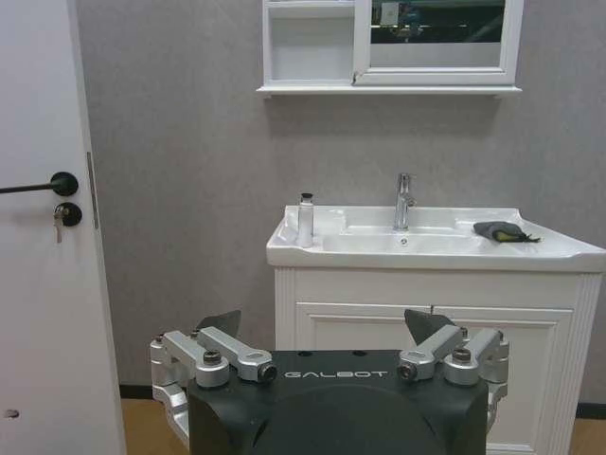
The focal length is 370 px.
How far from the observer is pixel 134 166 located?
1.30 m

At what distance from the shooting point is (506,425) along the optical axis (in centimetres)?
94.2

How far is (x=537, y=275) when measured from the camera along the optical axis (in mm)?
845

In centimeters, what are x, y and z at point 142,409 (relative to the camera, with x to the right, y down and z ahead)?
(-65.3, 71.0, 146.7)

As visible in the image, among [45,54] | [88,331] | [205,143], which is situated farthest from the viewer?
[205,143]

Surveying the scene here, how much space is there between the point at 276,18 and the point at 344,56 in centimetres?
24.6

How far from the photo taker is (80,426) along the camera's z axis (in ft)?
2.84

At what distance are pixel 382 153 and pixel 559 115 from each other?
0.58 metres

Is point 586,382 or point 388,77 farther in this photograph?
point 586,382

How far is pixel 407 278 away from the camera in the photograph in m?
0.86

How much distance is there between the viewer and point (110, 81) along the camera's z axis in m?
1.25

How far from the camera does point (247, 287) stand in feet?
4.54

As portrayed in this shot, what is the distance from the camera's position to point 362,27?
3.487 feet

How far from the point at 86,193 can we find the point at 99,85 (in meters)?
0.69

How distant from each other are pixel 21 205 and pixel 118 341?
0.86 meters

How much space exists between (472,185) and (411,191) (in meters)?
0.21

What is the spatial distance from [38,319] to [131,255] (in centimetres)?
59.6

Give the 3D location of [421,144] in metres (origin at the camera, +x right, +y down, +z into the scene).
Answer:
(0.387, -0.290, 1.233)

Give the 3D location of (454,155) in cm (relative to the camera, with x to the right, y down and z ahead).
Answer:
(50.0, -25.3, 123.7)

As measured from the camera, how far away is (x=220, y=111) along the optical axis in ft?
4.09

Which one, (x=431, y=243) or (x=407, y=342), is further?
(x=431, y=243)

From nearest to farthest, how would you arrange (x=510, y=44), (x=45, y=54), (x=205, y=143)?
1. (x=45, y=54)
2. (x=510, y=44)
3. (x=205, y=143)

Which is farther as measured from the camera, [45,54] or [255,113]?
[255,113]
